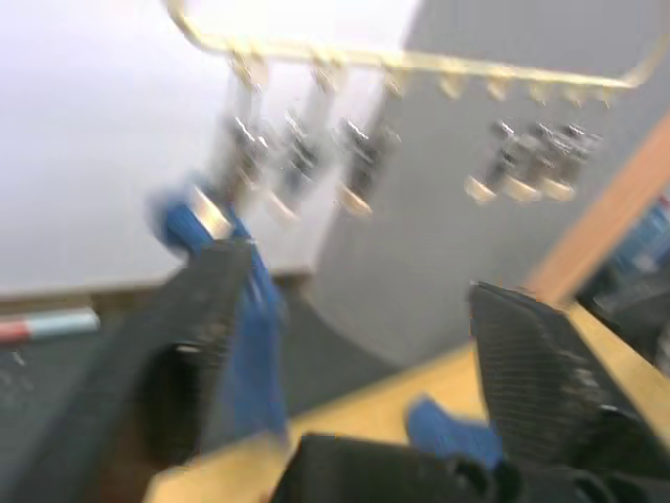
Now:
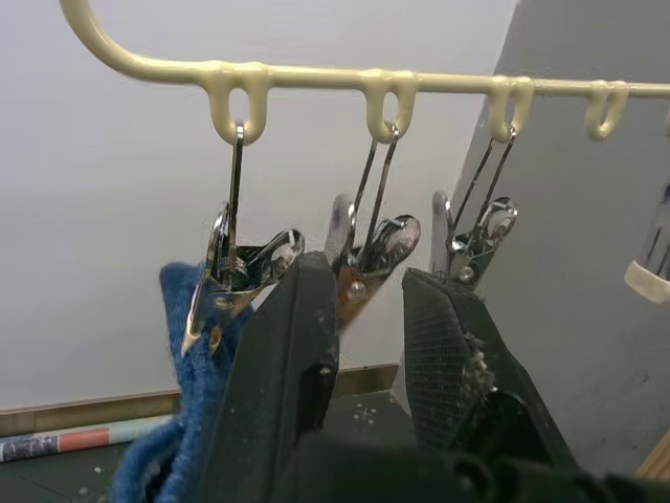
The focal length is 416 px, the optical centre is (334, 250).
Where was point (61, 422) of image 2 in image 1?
out of view
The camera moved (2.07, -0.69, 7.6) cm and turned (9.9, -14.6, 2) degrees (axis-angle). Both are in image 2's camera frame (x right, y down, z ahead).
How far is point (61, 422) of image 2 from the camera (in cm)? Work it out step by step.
Match in image 1: out of view, so can't triangulate
Estimated depth: about 86.0 cm
